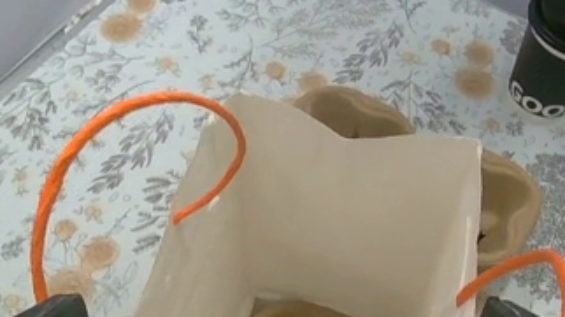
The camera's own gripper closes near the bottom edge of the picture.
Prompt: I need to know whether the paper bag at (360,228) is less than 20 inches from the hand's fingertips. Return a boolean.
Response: True

